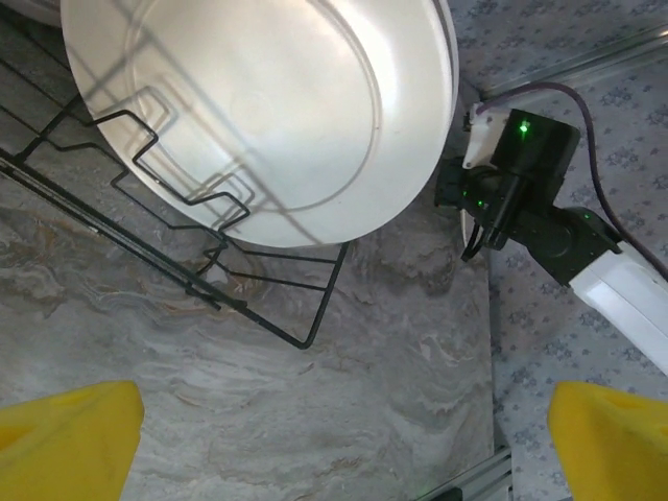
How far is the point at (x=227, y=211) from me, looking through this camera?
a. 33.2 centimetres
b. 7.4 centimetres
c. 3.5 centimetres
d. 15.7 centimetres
a. 33.2 centimetres
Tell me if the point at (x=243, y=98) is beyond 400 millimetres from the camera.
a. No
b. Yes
a. No
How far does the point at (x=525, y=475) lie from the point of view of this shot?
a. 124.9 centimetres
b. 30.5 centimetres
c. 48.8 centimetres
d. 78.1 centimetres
d. 78.1 centimetres
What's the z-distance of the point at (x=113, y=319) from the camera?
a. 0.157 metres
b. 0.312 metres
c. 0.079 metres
b. 0.312 metres
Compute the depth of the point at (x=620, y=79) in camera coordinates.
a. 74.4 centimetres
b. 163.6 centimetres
a. 74.4 centimetres
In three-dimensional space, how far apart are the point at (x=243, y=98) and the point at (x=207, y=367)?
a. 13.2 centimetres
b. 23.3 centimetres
b. 23.3 centimetres
